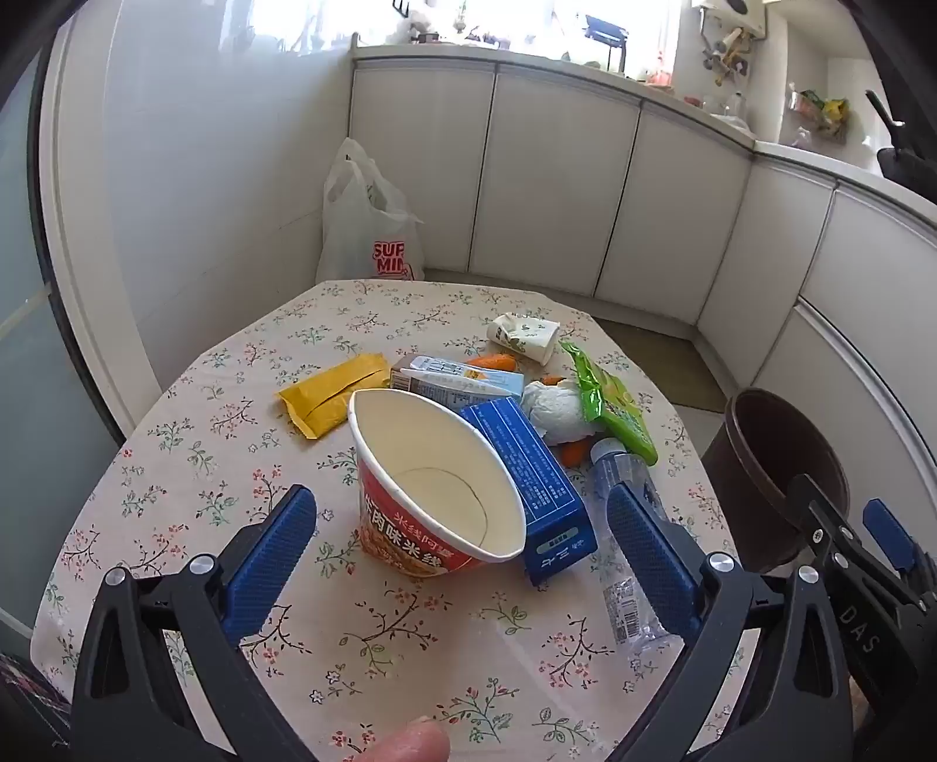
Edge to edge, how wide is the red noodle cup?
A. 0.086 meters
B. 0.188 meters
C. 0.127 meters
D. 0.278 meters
A

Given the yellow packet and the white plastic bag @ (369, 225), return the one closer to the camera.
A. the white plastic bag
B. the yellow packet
B

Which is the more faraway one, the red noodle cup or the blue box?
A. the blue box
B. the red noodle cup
B

